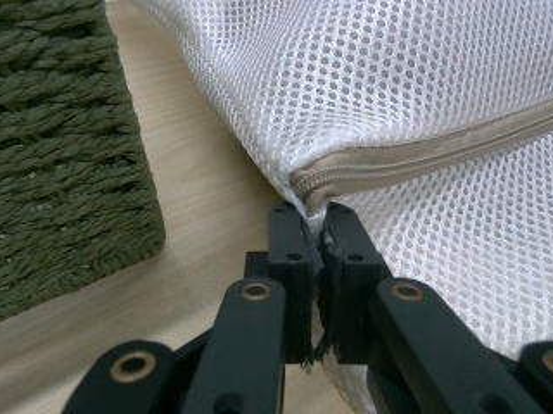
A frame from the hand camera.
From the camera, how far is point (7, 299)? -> 0.133 m.
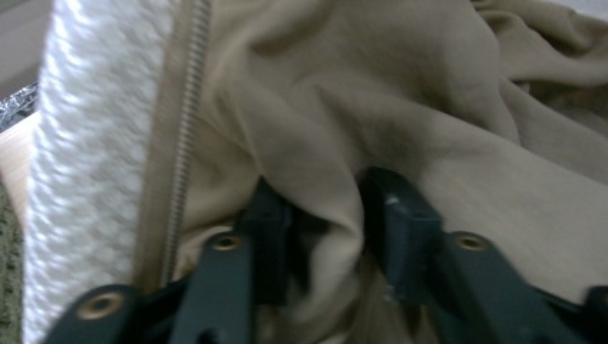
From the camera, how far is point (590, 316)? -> 0.054 m.
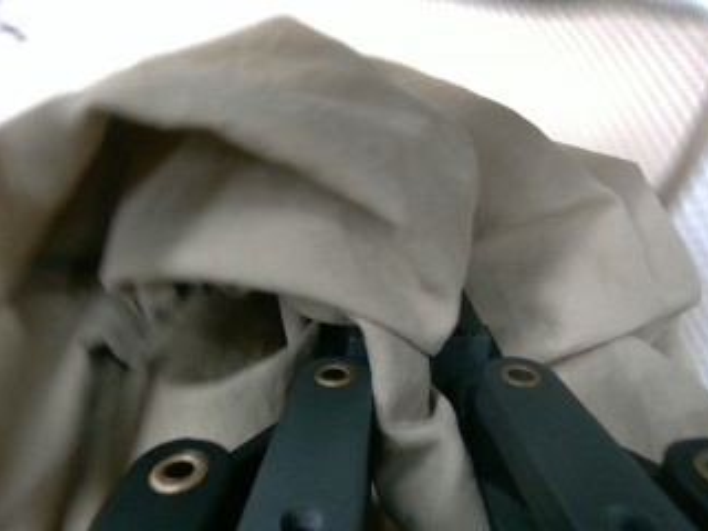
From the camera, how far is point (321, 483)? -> 0.059 m.
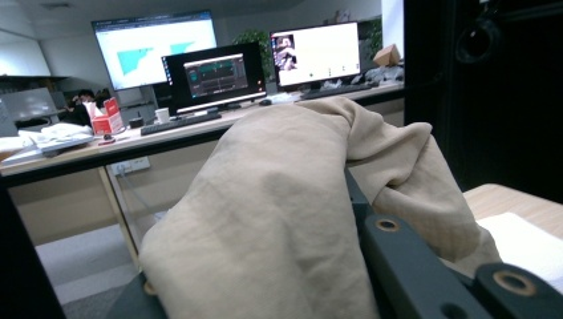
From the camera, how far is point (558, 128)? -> 1.057 m.
